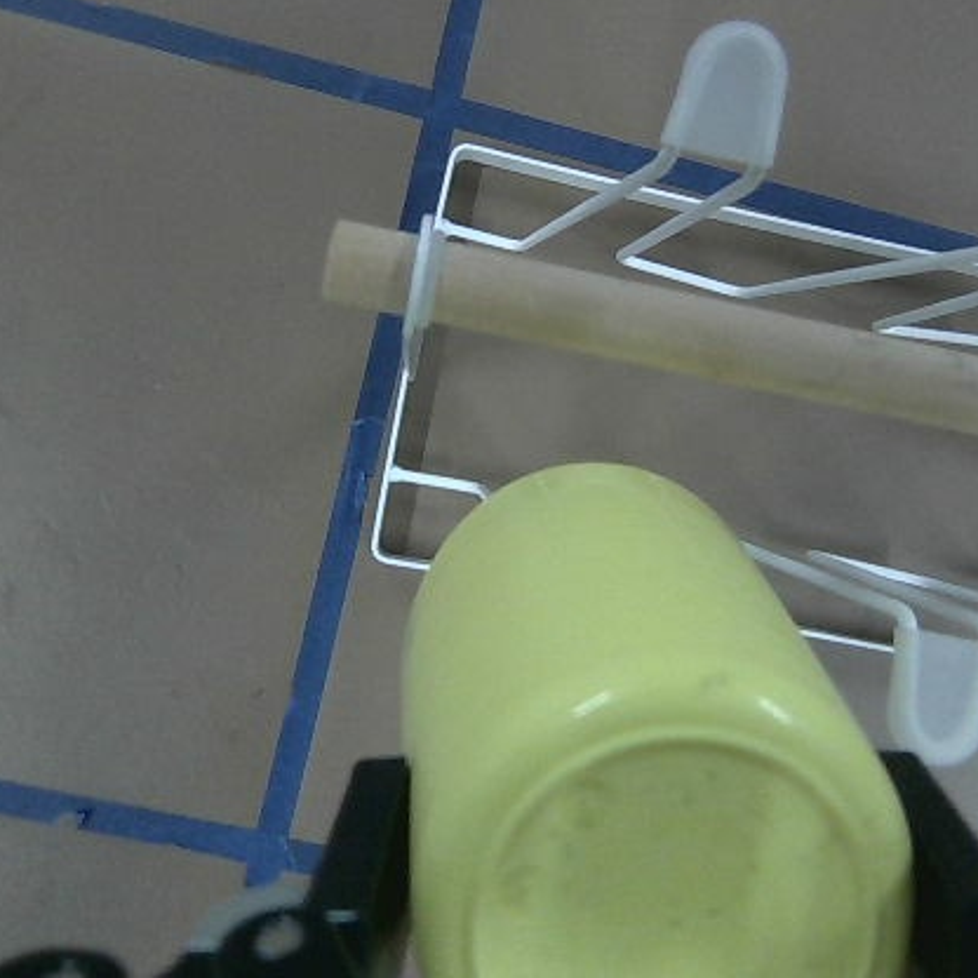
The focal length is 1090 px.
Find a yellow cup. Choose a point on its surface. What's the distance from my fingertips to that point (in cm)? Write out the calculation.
Where the fingertips would meet: pixel (633, 807), depth ≈ 16.0 cm
Yellow cup: pixel (654, 795), depth ≈ 12.1 cm
Forward = object depth − fingertip depth = 12.1 − 16.0 = -3.9 cm
Right of the fingertips ≈ 0.0 cm
Down from the fingertips ≈ -1.5 cm
Total distance = √(forward² + right² + down²) = √((-3.9)² + 0.0² + (-1.5)²) = 4.2 cm
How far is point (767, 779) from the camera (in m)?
0.122
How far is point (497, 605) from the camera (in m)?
0.155
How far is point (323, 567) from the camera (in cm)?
34.0
